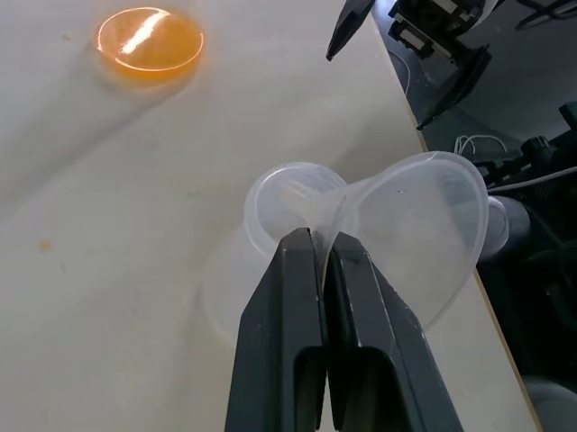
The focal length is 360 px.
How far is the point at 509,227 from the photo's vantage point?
452 millimetres

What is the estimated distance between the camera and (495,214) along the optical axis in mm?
453

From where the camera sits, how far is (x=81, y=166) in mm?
266

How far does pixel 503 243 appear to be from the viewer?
1.478ft

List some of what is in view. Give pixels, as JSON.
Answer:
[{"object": "funnel", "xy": [425, 226]}]

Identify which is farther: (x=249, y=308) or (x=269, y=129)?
(x=269, y=129)

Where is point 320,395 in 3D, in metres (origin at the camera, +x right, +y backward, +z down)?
(0.006, -0.063, 0.032)

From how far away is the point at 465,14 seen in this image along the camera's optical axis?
0.243 meters

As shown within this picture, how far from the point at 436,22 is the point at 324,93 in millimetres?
111

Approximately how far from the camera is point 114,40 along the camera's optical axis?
0.319m

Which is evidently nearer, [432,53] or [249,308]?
[249,308]

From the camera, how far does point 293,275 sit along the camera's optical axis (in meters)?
0.070

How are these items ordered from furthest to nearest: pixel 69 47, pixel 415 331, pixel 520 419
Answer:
pixel 69 47, pixel 520 419, pixel 415 331

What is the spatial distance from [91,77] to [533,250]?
0.536 metres

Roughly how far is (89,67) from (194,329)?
0.249 m

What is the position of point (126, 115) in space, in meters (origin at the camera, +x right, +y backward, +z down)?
(-0.132, -0.291, -0.084)

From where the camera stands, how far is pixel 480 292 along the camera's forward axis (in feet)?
0.867
